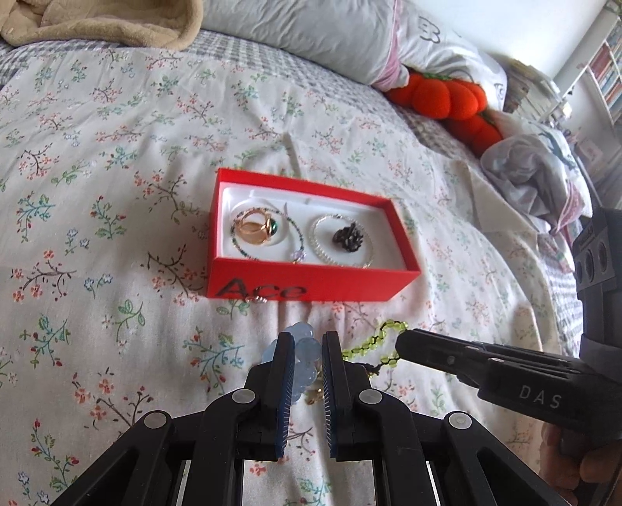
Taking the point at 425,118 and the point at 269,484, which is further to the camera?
the point at 425,118

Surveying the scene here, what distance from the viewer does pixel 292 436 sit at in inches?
7.00

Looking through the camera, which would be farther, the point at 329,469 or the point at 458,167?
the point at 458,167

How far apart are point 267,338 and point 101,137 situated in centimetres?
29.1

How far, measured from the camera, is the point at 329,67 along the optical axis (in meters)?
0.656

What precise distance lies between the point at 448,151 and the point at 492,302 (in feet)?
1.454

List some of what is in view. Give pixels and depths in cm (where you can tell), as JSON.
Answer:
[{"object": "pale blue bead bracelet", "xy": [301, 350]}, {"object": "floral bedspread", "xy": [97, 194], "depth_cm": 20.7}, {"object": "red box", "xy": [311, 281], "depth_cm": 22.1}]

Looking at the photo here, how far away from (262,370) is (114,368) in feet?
0.432

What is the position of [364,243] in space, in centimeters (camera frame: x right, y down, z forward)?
(4.9, -1.8, 26.7)

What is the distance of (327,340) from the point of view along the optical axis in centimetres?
10.9

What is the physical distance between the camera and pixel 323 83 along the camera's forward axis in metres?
0.526

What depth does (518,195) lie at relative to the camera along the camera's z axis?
0.619m

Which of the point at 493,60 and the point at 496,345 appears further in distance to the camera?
the point at 493,60

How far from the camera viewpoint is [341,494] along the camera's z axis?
0.158 meters

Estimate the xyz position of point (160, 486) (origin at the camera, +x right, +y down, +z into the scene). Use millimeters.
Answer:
(-36, 53, 45)

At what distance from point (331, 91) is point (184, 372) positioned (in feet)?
1.796

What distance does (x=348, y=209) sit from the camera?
28.1 centimetres

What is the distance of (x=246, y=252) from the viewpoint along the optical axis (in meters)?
0.213
